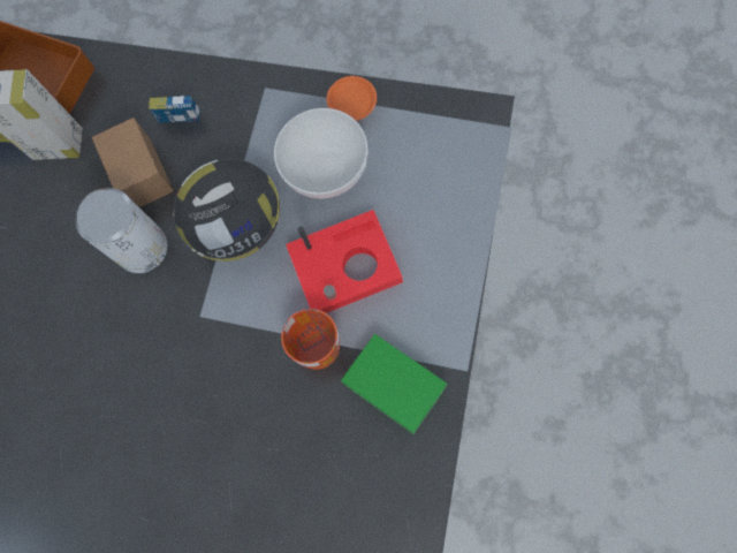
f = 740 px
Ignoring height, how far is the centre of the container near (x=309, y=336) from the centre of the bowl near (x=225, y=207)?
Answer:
~191 mm
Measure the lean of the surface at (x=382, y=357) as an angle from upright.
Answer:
~90 degrees
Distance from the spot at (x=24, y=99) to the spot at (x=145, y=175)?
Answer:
~155 mm
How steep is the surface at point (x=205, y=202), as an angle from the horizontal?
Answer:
~42 degrees
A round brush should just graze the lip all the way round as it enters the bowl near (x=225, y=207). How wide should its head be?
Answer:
~126 mm
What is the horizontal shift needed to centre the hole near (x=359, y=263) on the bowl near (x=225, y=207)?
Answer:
~171 mm
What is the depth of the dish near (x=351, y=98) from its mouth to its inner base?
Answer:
~10 mm
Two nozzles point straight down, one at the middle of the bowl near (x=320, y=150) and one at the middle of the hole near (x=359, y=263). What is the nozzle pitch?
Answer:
~143 mm
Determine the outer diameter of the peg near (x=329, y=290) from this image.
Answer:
~13 mm
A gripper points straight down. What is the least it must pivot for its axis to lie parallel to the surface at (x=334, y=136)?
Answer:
~46 degrees
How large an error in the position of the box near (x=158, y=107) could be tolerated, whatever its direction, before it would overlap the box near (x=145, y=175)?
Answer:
~25 mm
